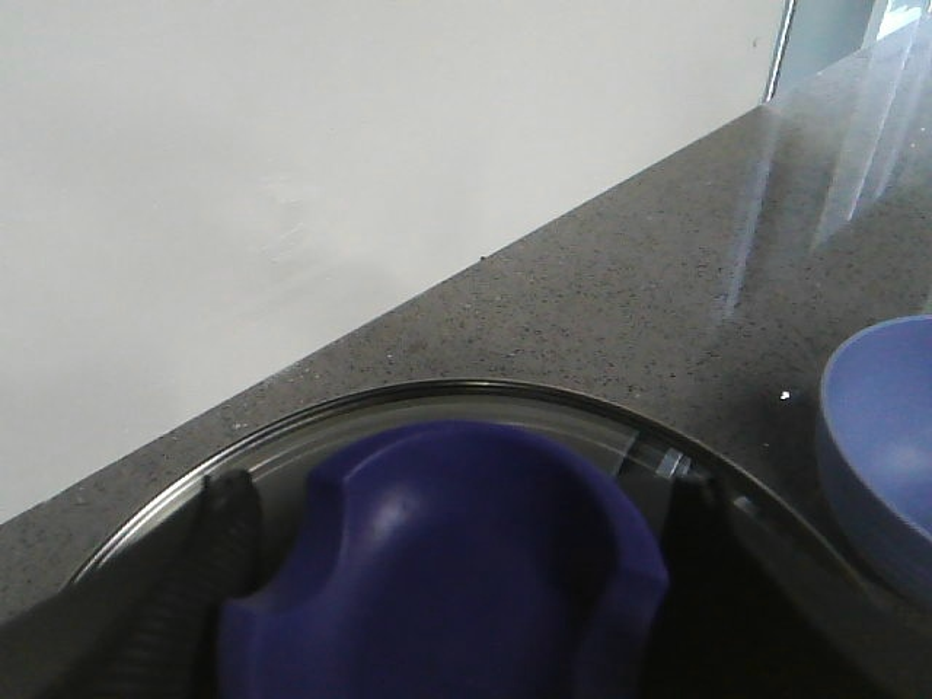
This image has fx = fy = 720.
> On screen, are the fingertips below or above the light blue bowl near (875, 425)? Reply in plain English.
The fingertips appear below the light blue bowl near (875, 425) in the picture.
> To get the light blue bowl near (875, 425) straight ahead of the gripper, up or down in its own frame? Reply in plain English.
It's down.
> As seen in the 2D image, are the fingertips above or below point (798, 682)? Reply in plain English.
In the 2D image, the fingertips are above point (798, 682).
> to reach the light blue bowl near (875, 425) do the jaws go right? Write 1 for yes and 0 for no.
1
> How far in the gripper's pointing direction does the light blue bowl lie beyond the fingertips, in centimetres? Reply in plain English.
That'd be 20.6 centimeters.
